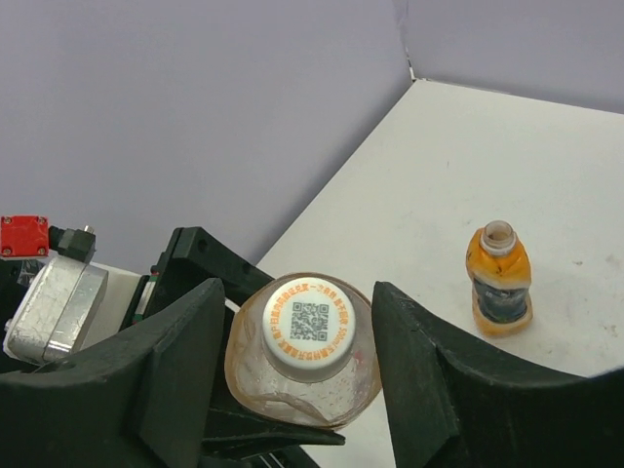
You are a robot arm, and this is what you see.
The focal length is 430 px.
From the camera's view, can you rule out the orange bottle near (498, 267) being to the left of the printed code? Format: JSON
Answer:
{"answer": "yes"}
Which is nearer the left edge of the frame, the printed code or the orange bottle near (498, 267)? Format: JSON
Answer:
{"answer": "the printed code"}
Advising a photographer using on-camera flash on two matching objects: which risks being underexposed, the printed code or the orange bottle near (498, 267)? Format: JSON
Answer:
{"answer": "the orange bottle"}
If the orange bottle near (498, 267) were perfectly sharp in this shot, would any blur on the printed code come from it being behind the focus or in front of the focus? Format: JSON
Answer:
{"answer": "in front of the focus"}
